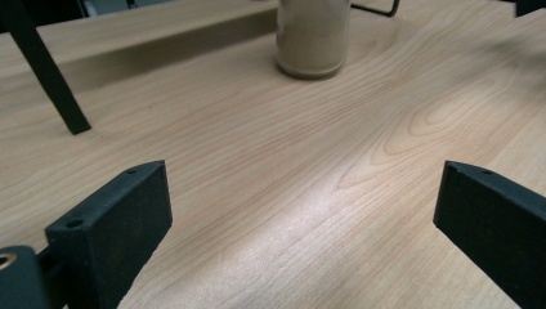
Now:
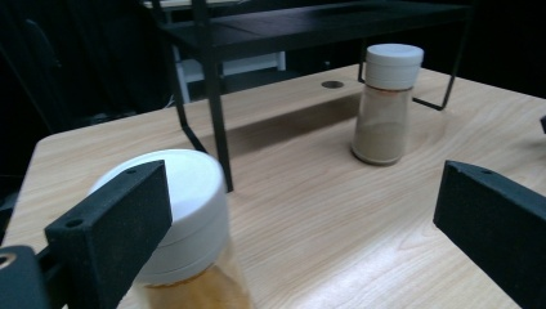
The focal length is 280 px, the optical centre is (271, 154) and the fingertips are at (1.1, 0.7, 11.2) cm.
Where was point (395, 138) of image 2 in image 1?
[333, 38]
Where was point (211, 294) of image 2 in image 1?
out of view
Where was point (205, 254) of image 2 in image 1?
out of view
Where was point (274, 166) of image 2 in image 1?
[164, 92]
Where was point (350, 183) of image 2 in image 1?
[272, 104]
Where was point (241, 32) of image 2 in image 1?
out of view
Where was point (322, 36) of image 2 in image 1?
out of view
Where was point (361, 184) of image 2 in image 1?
[286, 104]
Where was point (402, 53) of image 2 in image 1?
out of view
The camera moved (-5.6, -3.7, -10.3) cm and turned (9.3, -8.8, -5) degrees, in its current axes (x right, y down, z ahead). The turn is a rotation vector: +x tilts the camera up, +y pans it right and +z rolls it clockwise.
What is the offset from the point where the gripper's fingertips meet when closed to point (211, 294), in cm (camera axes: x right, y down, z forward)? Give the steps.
In image 1: out of view, so can't triangulate
Depth by eye: about 13.5 cm
Right of the camera = (x - centre x) * depth / focal length = (211 - 271) * 13.5 / 280 = -2.9 cm
Down from the camera = (y - centre y) * depth / focal length = (294 - 154) * 13.5 / 280 = 6.8 cm
Offset = (right, down, depth) - fingertips = (-2.9, 6.8, 13.5) - (1.1, 0.7, 11.2) = (-4.0, 6.1, 2.3) cm
If I closed now, would that point be between the fingertips? no
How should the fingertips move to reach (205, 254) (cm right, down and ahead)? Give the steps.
In image 1: out of view, so can't triangulate
Depth by eye: about 12.1 cm
Right of the camera = (x - centre x) * depth / focal length = (205 - 271) * 12.1 / 280 = -2.9 cm
Down from the camera = (y - centre y) * depth / focal length = (254 - 154) * 12.1 / 280 = 4.3 cm
Offset = (right, down, depth) - fingertips = (-2.9, 4.3, 12.1) - (1.1, 0.7, 11.2) = (-4.0, 3.6, 0.9) cm
If I closed now, would that point be between the fingertips? no
